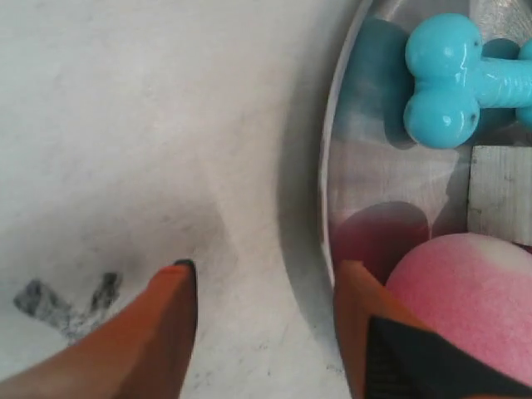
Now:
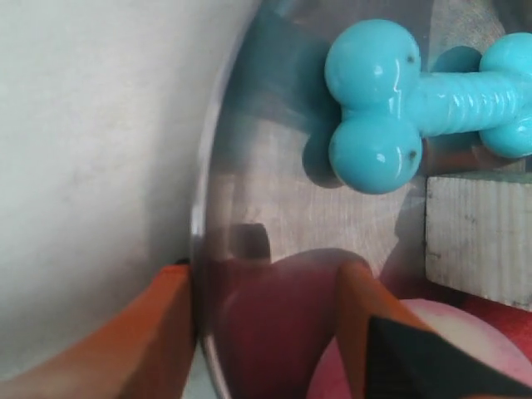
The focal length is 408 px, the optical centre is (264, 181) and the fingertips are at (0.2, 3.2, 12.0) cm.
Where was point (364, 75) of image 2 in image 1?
[438, 54]
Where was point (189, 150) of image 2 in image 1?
[308, 105]
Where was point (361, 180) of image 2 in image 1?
[430, 137]
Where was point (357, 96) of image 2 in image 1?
[431, 71]
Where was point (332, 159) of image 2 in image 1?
[407, 121]
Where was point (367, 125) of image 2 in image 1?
[438, 94]
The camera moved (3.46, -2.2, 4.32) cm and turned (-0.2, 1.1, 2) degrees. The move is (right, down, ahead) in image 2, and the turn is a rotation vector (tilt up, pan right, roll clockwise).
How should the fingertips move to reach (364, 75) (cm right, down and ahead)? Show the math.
Match in image 1: (438, 54)
Lens distortion: small
Corrected for the turn = (438, 54) rotated by (0.2, -1.1, -2) degrees = (424, 48)
Parallax in x = 424 - 364 = 60 px
Pixels from centre = 424 - 264 = 160 px
Depth = (focal length × move right - pixels from centre × move ahead) / parallax = (408 × 3.46 - 160 × 4.32) / 60 = (1411.68 - 691.2) / 60 = 720.48 / 60 = 12.0 cm
Right of the camera = (x - centre x) × depth / focal length = (364 - 264) × 12.0 / 408 = 2.9 cm
Down from the camera = (y - centre y) × depth / focal length = (75 - 181) × 12.0 / 408 = -3.1 cm
From the fingertips = (right, down, depth) - fingertips = (2.9, -3.1, 12.0) - (0.2, 3.2, 12.0) = (2.7, -6.3, 0.0) cm
Between the fingers? no
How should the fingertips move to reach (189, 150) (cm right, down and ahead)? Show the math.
Match in image 1: (308, 105)
Lens distortion: small
Corrected for the turn = (308, 105) rotated by (0.2, -1.1, -2) degrees = (297, 102)
Parallax in x = 297 - 189 = 108 px
Pixels from centre = 297 - 264 = 33 px
Depth = (focal length × move right - pixels from centre × move ahead) / parallax = (408 × 3.46 - 33 × 4.32) / 108 = (1411.68 - 142.56) / 108 = 1269.12 / 108 = 11.8 cm
Right of the camera = (x - centre x) × depth / focal length = (189 - 264) × 11.8 / 408 = -2.2 cm
Down from the camera = (y - centre y) × depth / focal length = (150 - 181) × 11.8 / 408 = -0.9 cm
From the fingertips = (right, down, depth) - fingertips = (-2.2, -0.9, 11.8) - (0.2, 3.2, 12.0) = (-2.4, -4.1, -0.2) cm
Between the fingers? no
